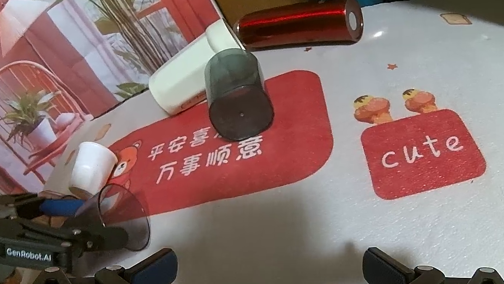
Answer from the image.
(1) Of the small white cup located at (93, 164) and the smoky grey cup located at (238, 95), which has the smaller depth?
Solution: The smoky grey cup is nearer the lens.
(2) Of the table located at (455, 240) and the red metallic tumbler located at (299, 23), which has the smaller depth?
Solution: The table is nearer the lens.
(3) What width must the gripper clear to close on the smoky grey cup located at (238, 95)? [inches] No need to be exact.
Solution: Something like 2 in.
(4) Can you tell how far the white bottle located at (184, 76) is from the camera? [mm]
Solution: It's roughly 326 mm from the lens.
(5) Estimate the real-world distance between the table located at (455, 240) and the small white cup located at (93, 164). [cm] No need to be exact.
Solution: Around 40 cm.
